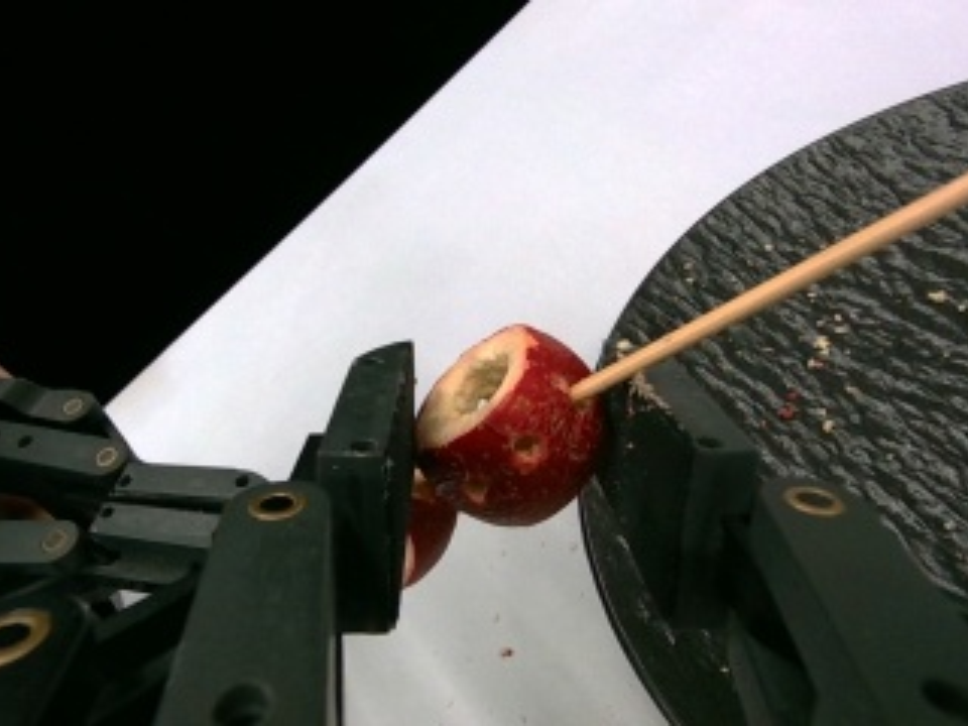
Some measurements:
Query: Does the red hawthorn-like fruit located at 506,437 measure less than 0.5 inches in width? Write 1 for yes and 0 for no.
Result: 0
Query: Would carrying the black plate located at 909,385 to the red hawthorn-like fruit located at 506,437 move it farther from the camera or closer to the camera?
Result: closer
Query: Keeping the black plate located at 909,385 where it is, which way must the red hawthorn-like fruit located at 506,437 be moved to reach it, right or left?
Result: right
